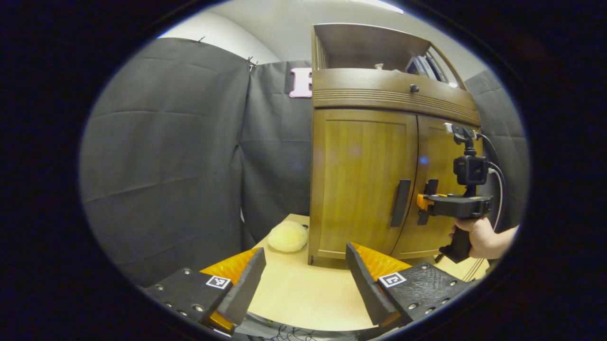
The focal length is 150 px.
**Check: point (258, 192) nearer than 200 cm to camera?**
yes

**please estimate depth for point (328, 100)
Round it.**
It's 37 cm away.

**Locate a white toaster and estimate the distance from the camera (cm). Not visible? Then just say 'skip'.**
skip

